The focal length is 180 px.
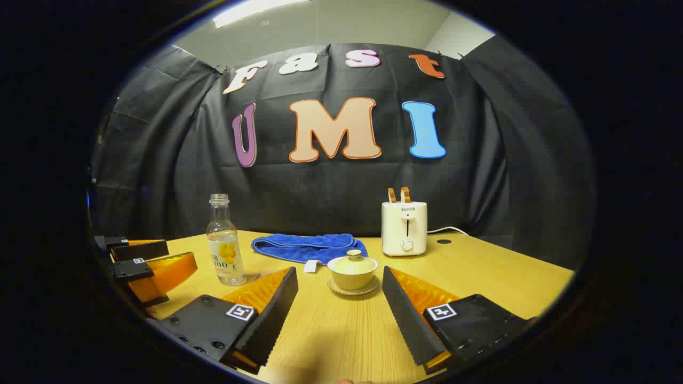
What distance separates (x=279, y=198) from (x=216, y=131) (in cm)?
60.2

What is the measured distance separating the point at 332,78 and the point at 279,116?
1.183 ft

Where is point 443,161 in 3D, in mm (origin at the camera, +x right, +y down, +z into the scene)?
(439, -170, 627)

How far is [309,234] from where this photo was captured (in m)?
0.751

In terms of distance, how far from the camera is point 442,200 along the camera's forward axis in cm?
63.8

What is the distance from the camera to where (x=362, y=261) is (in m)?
0.281

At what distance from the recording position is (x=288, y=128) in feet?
2.234

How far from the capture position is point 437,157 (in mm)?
632

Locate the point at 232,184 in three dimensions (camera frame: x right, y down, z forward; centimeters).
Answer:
(-54.9, -6.8, 73.4)

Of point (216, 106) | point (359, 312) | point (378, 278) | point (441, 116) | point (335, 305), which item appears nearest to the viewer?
point (359, 312)

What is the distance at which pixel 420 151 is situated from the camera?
64.5cm

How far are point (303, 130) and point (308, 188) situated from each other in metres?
0.283

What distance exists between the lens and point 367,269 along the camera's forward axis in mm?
263

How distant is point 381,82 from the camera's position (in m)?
0.655

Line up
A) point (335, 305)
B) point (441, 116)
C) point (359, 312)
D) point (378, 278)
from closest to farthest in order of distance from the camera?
point (359, 312), point (335, 305), point (378, 278), point (441, 116)

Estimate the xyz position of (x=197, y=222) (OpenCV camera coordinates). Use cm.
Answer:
(-68.1, 13.7, 58.5)

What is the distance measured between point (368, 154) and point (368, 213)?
0.274 meters

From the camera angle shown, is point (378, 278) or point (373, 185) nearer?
point (378, 278)

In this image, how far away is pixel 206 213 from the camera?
0.606 metres

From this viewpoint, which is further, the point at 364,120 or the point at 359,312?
the point at 364,120

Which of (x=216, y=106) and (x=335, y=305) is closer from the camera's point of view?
(x=335, y=305)

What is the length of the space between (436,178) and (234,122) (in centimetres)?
103.1

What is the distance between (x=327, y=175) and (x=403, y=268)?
0.493m
